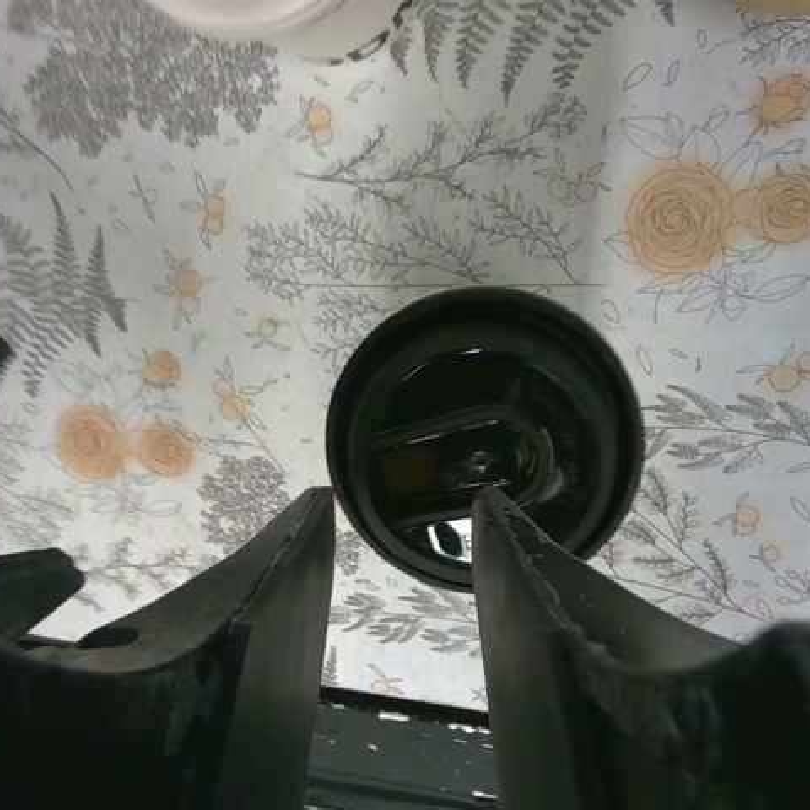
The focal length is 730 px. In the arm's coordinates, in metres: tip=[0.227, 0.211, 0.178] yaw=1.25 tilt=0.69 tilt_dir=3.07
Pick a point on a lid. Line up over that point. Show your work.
Lid: at (485, 400)
Where the gripper would land: (439, 446)
Error right in the image ~ 0.012 m
Error up in the image ~ 0.012 m
Image right, in the arm's axes = (cos(yaw), sin(yaw)) = (cos(1.25), sin(1.25)) = (0.315, 0.949)
Image up, in the arm's axes = (-sin(yaw), cos(yaw)) = (-0.949, 0.315)
Move = error right * image right + error up * image up = 0.012 * (0.315, 0.949) + 0.012 * (-0.949, 0.315) = (-0.008, 0.015) m
New position = tip + move = (0.227, 0.211) + (-0.008, 0.015) = (0.219, 0.226) m
Distance to move = sqrt((-0.008)**2 + 0.015**2) = 0.017 m
Lined up before the move (within 0.02 m)? 0.017 < 0.02, so yes
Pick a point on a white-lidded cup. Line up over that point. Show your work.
White-lidded cup: at (351, 41)
Where the gripper would land: (439, 446)
Error right in the image ~ -0.045 m
Error up in the image ~ 0.124 m
Image right, in the arm's axes = (cos(yaw), sin(yaw)) = (cos(1.25), sin(1.25)) = (0.315, 0.949)
Image up, in the arm's axes = (-sin(yaw), cos(yaw)) = (-0.949, 0.315)
Move = error right * image right + error up * image up = -0.045 * (0.315, 0.949) + 0.124 * (-0.949, 0.315) = (-0.132, -0.004) m
New position = tip + move = (0.227, 0.211) + (-0.132, -0.004) = (0.095, 0.207) m
Distance to move = sqrt((-0.132)**2 + (-0.004)**2) = 0.132 m
Lined up before the move (within 0.02 m)? 0.132 >= 0.02, so no
